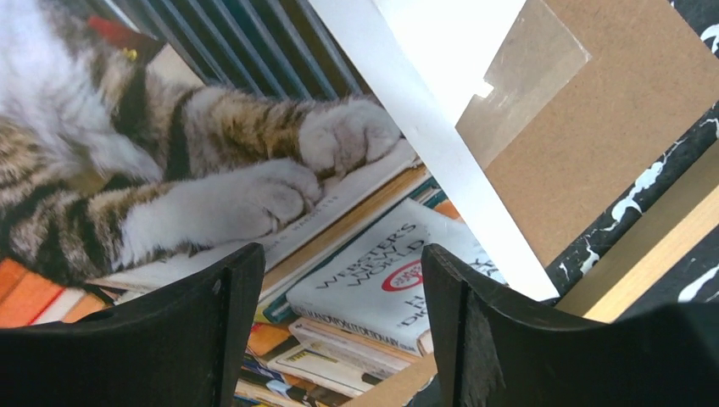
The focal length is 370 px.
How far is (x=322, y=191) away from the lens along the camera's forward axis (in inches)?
5.57

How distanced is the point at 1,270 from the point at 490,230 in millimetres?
201

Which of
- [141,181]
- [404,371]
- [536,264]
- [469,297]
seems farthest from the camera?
[404,371]

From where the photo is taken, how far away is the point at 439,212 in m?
0.148

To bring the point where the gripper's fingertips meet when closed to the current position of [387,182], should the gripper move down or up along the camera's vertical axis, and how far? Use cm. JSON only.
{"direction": "up", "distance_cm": 2.7}

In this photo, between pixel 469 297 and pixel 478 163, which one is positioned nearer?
pixel 469 297

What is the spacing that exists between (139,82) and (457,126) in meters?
0.111

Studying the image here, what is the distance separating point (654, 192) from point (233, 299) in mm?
175

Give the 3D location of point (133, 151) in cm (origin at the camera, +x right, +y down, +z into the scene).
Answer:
(-8.1, -2.0, 13.1)

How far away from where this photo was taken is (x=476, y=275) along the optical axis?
0.103 metres

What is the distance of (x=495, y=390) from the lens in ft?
0.228

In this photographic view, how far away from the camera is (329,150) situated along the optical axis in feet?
0.442

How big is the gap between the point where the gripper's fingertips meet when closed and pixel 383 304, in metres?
0.037

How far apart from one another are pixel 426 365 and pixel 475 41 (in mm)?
152

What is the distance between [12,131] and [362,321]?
0.152 meters

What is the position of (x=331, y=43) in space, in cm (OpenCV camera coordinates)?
(-0.9, -5.3, 11.9)

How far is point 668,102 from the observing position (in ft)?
0.453

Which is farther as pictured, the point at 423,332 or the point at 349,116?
the point at 423,332

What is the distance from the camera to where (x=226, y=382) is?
0.341 ft

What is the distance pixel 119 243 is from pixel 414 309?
0.128m

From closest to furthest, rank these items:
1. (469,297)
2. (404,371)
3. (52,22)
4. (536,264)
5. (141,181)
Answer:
(469,297)
(52,22)
(141,181)
(536,264)
(404,371)

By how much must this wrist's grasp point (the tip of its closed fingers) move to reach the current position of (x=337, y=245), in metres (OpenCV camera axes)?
(-0.001, -0.002, 0.003)

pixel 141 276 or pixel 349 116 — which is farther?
pixel 141 276

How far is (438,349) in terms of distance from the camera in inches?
4.61

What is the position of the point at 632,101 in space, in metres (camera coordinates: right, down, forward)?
(0.102, -0.040, 0.137)

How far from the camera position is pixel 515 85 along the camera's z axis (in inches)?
5.12

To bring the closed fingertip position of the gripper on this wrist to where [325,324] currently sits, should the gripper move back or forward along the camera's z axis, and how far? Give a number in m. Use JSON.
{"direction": "forward", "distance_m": 0.021}
